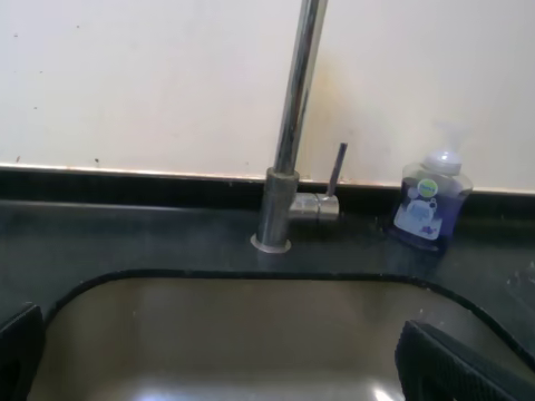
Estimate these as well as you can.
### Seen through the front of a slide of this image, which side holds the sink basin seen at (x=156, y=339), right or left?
left

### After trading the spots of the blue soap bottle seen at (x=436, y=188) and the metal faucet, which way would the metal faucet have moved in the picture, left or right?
right

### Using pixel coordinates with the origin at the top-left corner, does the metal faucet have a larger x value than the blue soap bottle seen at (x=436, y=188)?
no

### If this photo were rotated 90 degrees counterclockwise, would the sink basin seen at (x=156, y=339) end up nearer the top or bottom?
bottom

